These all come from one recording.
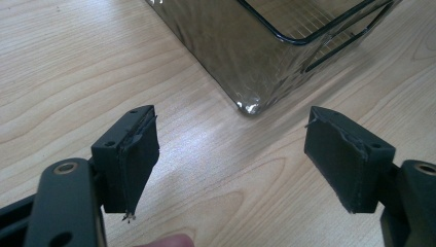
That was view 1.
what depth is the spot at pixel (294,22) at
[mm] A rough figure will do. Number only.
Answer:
218
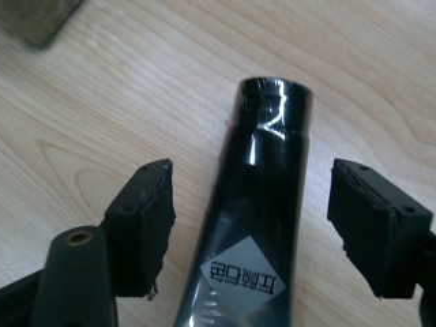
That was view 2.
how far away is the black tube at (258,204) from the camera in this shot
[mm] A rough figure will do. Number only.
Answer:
121
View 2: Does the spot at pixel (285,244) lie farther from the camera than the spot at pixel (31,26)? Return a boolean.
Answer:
false
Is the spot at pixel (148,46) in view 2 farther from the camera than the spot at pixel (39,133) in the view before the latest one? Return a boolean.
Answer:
true
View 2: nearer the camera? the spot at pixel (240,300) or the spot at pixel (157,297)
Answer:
spot at pixel (240,300)
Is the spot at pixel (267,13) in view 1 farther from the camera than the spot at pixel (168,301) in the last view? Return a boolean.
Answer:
true
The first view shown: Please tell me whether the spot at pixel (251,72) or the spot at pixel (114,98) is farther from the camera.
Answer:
spot at pixel (114,98)
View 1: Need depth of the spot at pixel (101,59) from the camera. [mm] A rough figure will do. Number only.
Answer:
172
